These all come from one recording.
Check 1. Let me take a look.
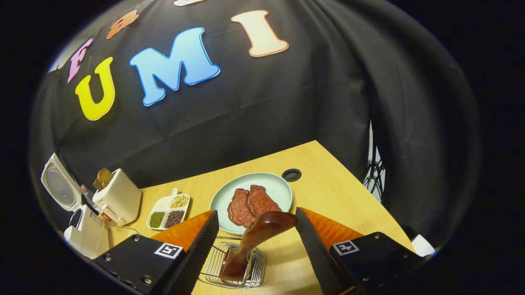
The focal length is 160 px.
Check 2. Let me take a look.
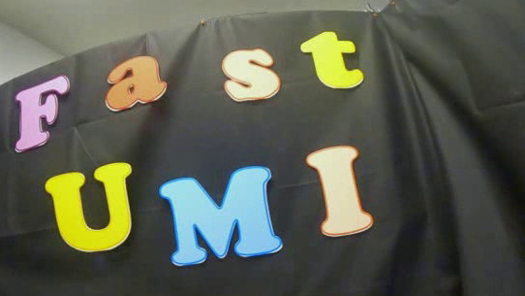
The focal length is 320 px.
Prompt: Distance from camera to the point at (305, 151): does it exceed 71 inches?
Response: nope

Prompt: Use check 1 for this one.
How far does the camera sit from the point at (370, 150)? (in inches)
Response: about 23.0 inches

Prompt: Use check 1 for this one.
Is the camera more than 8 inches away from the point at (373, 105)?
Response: yep

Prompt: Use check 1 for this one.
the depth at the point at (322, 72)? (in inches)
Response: about 19.6 inches

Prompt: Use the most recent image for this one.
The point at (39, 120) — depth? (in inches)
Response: about 37.6 inches

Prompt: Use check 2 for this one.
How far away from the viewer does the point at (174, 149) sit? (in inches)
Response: about 37.5 inches

